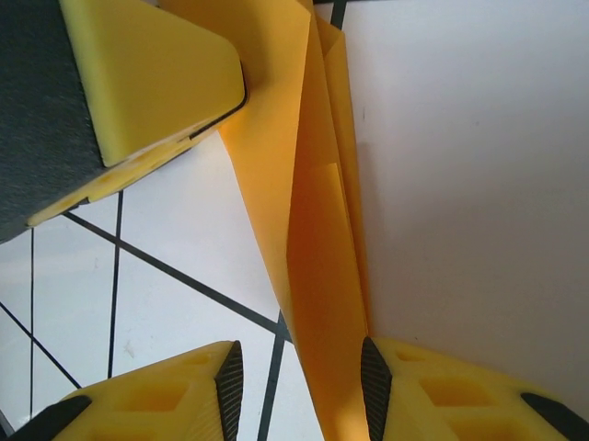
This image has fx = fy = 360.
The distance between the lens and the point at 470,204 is 8.3 cm.
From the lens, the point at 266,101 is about 10.4 cm away.
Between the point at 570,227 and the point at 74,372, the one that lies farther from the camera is the point at 74,372.
